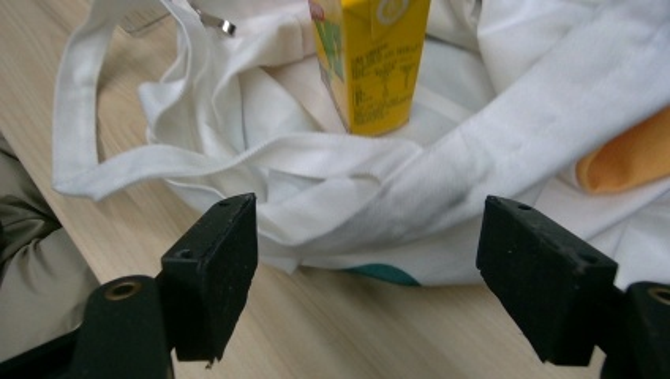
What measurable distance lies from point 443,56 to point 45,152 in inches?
11.59

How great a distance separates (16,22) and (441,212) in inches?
15.67

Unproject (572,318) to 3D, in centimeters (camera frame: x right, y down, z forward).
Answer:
(4.6, 2.5, 6.6)

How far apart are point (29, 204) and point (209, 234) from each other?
408mm

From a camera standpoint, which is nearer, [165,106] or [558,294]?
[558,294]

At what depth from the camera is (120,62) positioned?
27.6 centimetres

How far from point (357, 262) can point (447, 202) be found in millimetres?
49

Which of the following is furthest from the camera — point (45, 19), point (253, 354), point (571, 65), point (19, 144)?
point (45, 19)

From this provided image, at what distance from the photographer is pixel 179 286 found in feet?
0.215

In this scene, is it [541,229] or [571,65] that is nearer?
[541,229]

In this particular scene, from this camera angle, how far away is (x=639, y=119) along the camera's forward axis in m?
0.134

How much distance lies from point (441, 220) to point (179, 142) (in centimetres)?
14.4

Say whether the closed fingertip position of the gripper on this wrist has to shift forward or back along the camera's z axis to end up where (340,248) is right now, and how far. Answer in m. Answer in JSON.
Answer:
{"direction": "forward", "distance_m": 0.022}

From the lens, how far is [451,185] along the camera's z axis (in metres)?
0.135

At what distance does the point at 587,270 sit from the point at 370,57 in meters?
0.131

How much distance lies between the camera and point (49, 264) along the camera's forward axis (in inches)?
11.39

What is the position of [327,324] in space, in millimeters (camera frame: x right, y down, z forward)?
(-3, 70, 179)

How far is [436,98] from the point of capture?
0.242 meters

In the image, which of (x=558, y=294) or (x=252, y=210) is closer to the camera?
(x=558, y=294)

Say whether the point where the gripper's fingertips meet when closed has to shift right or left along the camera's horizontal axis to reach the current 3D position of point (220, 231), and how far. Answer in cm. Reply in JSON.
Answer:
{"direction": "left", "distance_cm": 3.4}

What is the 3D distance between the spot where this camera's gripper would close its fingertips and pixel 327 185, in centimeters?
3.7

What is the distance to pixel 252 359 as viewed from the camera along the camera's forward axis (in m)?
0.172

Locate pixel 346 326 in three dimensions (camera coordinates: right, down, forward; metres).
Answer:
(0.006, 0.071, 0.178)

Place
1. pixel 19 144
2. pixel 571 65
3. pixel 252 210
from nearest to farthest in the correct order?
pixel 252 210 < pixel 571 65 < pixel 19 144

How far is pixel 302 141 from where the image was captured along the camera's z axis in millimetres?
172

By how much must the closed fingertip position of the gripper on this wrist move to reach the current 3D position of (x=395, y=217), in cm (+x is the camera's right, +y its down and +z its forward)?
(1.5, 0.4, 2.0)

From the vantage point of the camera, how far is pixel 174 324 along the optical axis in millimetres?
68
